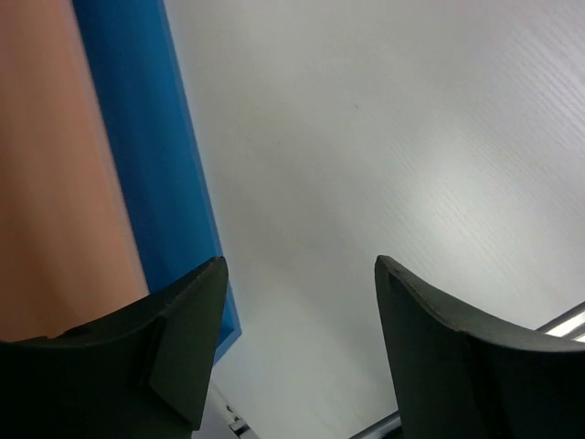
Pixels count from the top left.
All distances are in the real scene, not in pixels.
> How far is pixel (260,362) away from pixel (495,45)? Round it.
Estimated: 41 centimeters.
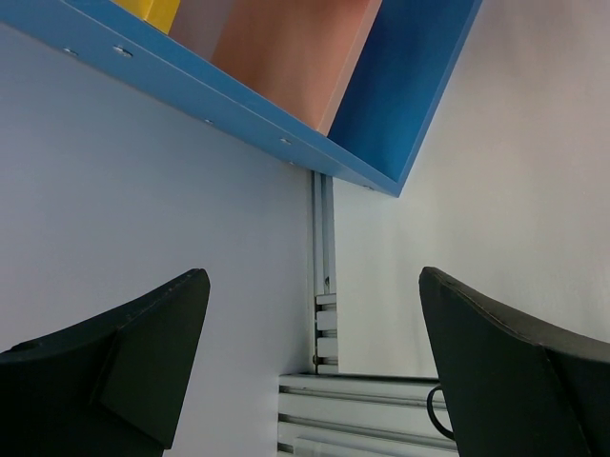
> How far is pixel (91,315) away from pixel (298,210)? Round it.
Estimated: 28 centimeters.
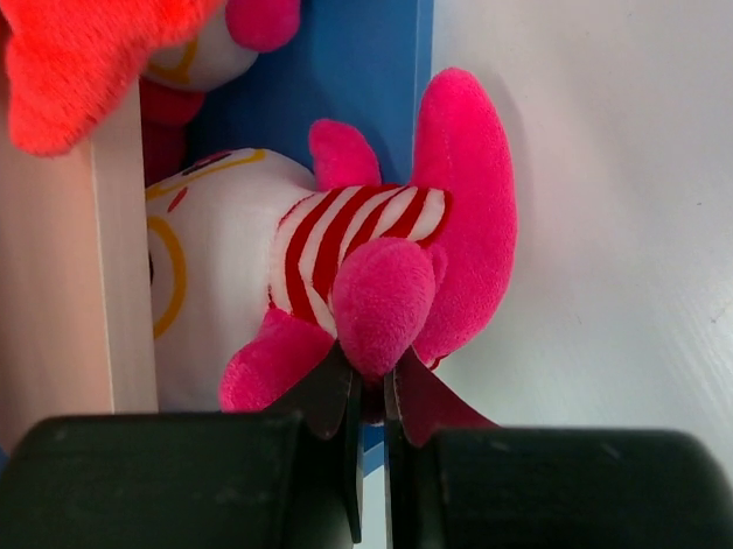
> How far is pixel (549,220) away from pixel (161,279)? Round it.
Estimated: 15 centimeters.
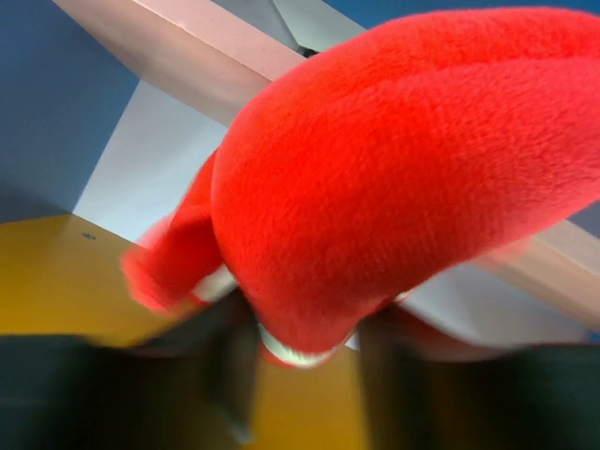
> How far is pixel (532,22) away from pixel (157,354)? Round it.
Estimated: 9 centimeters.
